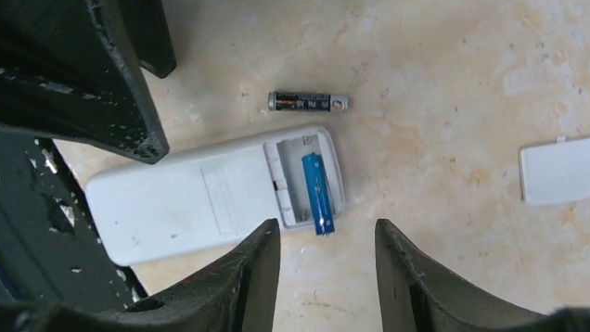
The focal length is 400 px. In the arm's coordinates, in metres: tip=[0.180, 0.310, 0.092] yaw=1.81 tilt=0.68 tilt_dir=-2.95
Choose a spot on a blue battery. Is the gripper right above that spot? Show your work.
Blue battery: pixel (313, 159)
Where the gripper would land: (325, 188)
Error right in the image ≈ -0.007 m
Error up in the image ≈ 0.015 m
Image right, in the arm's axes = (cos(yaw), sin(yaw)) = (cos(1.81), sin(1.81)) = (-0.237, 0.972)
Image up, in the arm's axes = (-sin(yaw), cos(yaw)) = (-0.972, -0.237)
Move = error right × image right + error up × image up = -0.007 × (-0.237, 0.972) + 0.015 × (-0.972, -0.237) = (-0.013, -0.010) m
New position = tip + move = (0.180, 0.310) + (-0.013, -0.010) = (0.167, 0.300) m
Length of the move = √((-0.013)² + (-0.010)²) = 0.016 m
Lined up (within 0.02 m)? 0.016 < 0.02, so yes
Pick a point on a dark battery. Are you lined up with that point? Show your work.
Dark battery: pixel (285, 101)
Where the gripper would land: (325, 188)
Error right in the image ≈ -0.021 m
Error up in the image ≈ 0.044 m
Image right, in the arm's axes = (cos(yaw), sin(yaw)) = (cos(1.81), sin(1.81)) = (-0.237, 0.972)
Image up, in the arm's axes = (-sin(yaw), cos(yaw)) = (-0.972, -0.237)
Move = error right × image right + error up × image up = -0.021 × (-0.237, 0.972) + 0.044 × (-0.972, -0.237) = (-0.038, -0.031) m
New position = tip + move = (0.180, 0.310) + (-0.038, -0.031) = (0.142, 0.279) m
Length of the move = √((-0.038)² + (-0.031)²) = 0.049 m
Lined up (within 0.02 m)? 0.049 ≥ 0.02, so no
